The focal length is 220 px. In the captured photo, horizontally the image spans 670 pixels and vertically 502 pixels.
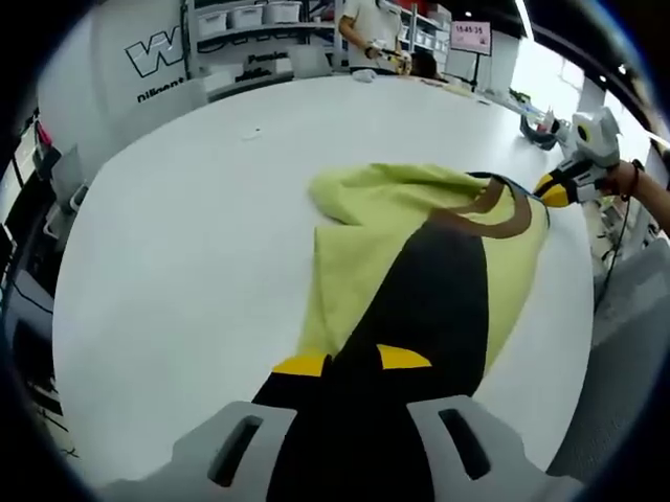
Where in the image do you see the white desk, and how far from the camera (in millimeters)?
(188, 230), 186 millimeters

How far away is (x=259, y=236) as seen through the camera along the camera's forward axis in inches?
7.14

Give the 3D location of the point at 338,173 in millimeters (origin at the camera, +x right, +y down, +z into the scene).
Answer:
(-2, -83, 226)

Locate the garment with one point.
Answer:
(429,272)

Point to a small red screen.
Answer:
[472, 35]

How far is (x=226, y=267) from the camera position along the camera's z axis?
16.1 centimetres

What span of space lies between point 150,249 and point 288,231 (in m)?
0.156

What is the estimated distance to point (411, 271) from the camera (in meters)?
0.130

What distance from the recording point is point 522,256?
0.126m

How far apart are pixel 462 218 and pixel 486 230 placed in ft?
0.080

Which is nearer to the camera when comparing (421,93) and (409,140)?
(409,140)

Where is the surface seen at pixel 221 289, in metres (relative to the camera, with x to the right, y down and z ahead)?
(-0.089, 0.029, 0.149)

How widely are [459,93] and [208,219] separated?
1360 millimetres

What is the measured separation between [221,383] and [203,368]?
0.055 ft

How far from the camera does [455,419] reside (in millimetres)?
48

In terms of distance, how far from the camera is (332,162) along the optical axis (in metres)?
0.261

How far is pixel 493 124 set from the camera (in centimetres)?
52.0

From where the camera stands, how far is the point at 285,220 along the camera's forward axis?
19.4 cm

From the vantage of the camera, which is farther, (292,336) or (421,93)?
(421,93)
